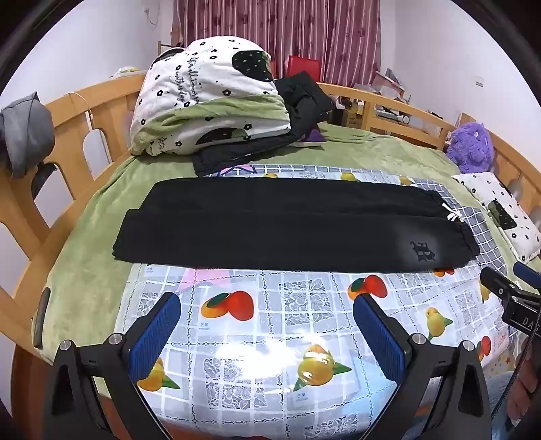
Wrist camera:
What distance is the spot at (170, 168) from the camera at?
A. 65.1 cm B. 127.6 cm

A

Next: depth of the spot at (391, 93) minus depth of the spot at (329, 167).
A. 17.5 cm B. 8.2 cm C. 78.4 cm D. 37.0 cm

C

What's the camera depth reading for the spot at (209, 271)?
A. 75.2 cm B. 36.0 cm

B

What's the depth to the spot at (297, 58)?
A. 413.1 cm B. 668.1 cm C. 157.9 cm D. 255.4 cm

C

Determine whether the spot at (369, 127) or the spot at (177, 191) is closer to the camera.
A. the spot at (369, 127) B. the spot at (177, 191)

B

